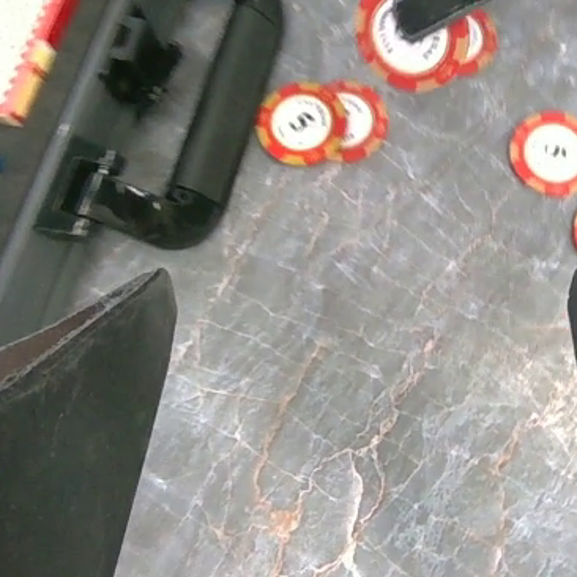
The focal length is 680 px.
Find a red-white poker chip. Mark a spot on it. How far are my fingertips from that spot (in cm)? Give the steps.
Where the fingertips would meet: pixel (372, 289), depth ≈ 14.9 cm
Red-white poker chip: pixel (303, 115), depth ≈ 30.4 cm
Ahead = object depth - fingertip depth = 30.4 - 14.9 = 15.5 cm
Right of the fingertips ≈ -3.3 cm
Down from the fingertips ≈ -5.8 cm
Straight-line distance = sqrt(ahead^2 + right^2 + down^2) = sqrt(15.5^2 + (-3.3)^2 + (-5.8)^2) = 16.9 cm
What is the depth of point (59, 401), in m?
0.09
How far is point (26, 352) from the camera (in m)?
0.10
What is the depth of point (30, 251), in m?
0.24
